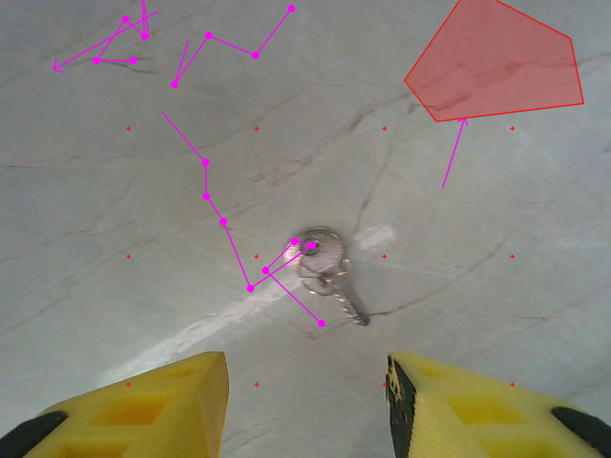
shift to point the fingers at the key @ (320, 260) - right by 0.005 meters / up by 0.008 meters
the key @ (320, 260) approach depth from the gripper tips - 0.041 meters
